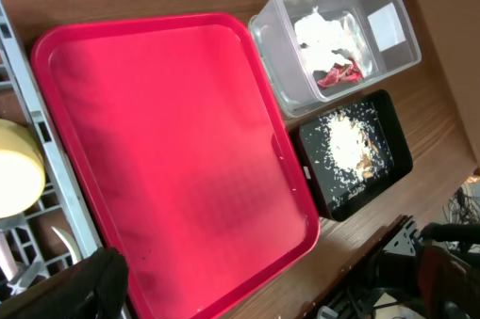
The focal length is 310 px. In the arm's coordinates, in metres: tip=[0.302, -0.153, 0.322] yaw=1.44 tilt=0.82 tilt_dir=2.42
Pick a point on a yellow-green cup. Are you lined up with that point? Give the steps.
Yellow-green cup: pixel (2, 168)
Spot straight below the gripper: (133, 226)
Offset right in the picture ≈ -0.111 m
Offset up in the picture ≈ 0.048 m
Picture right, in the arm's axes = (cos(yaw), sin(yaw)) = (cos(1.44), sin(1.44)) = (0.130, 0.991)
Picture up, in the arm's axes = (-sin(yaw), cos(yaw)) = (-0.991, 0.130)
Move = offset right * picture right + offset up * picture up = -0.111 * (0.130, 0.991) + 0.048 * (-0.991, 0.130) = (-0.062, -0.104) m
Goal = tip + move = (0.302, -0.153) + (-0.062, -0.104) = (0.240, -0.257) m
Length of the move = sqrt((-0.062)^2 + (-0.104)^2) = 0.121 m
Lined up (within 0.02 m)? 0.121 >= 0.02, so no
